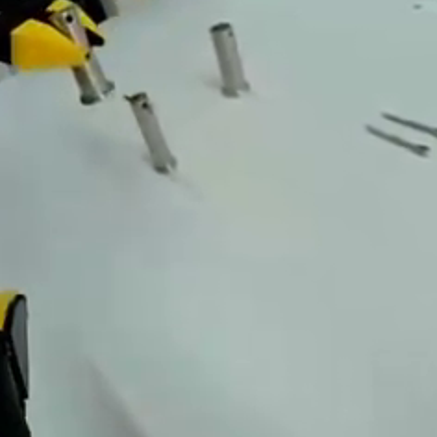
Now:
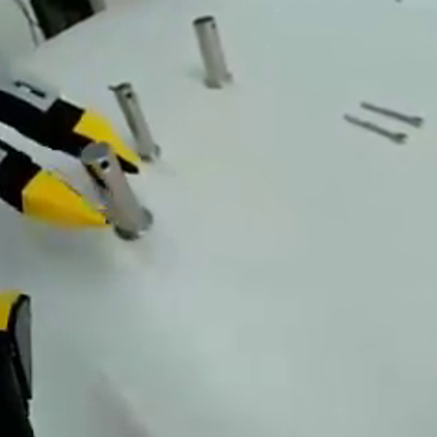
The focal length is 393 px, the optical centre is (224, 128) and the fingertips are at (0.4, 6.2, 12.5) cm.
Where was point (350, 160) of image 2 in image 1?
[370, 173]
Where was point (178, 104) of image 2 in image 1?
[195, 114]
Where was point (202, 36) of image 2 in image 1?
[219, 43]
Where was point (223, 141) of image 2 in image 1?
[240, 152]
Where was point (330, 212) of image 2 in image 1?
[350, 225]
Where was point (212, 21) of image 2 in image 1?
[228, 28]
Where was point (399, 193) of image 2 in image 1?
[420, 206]
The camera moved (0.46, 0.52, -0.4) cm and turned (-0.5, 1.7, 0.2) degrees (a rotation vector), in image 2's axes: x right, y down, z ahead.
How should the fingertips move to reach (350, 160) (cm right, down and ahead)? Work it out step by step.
Match in image 1: (370, 173)
Lens distortion: small
With the camera's turn undone = (370, 173) rotated by (0.5, -1.7, -0.2) degrees = (357, 169)
Shift in y = 169 − 160 = 9 px, too small to triangulate
Estimated depth ≈ 25.2 cm
Right of the camera ≈ 8.3 cm
Down from the camera ≈ 2.2 cm
Offset = (right, down, depth) − fingertips = (8.3, 2.2, 25.2) − (0.4, 6.2, 12.5) = (7.9, -4.0, 12.7) cm
Is that point where the fingertips would close? no
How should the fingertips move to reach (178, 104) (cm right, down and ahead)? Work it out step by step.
Match in image 1: (195, 114)
Lens distortion: small
With the camera's turn undone = (195, 114) rotated by (0.5, -1.7, -0.2) degrees = (183, 111)
Shift in y = 111 − 104 = 7 px, too small to triangulate
Estimated depth ≈ 35.6 cm
Right of the camera = (x − centre x) × depth ÷ focal length = (178 − 224) × 35.6 ÷ 393 = -4.2 cm
Down from the camera = (y − centre y) × depth ÷ focal length = (104 − 128) × 35.6 ÷ 393 = -2.2 cm
Offset = (right, down, depth) − fingertips = (-4.2, -2.2, 35.6) − (0.4, 6.2, 12.5) = (-4.6, -8.4, 23.1) cm
Is that point where the fingertips would close? no
